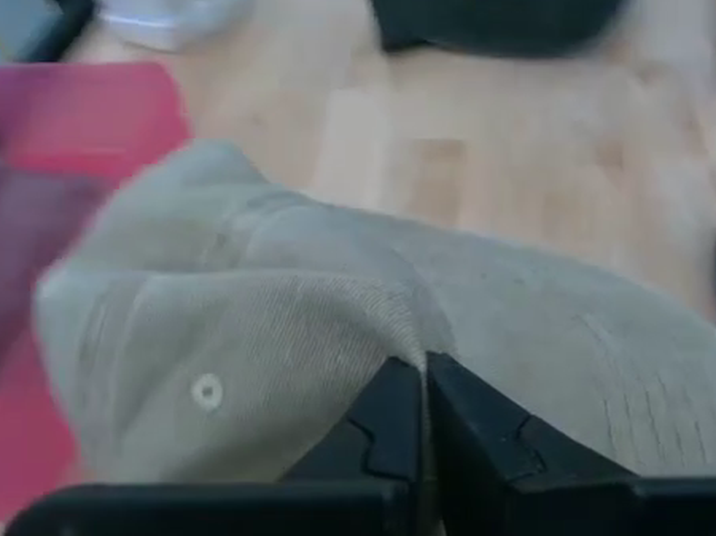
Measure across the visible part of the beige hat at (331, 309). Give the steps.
True span ≈ 18.0 cm
Endpoints: (37, 313), (676, 305)
Span in the image = √((676 − 37)² + (313 − 305)²) = 639 px
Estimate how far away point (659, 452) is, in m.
0.121
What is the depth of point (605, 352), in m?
0.136
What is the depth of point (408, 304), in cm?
11.9
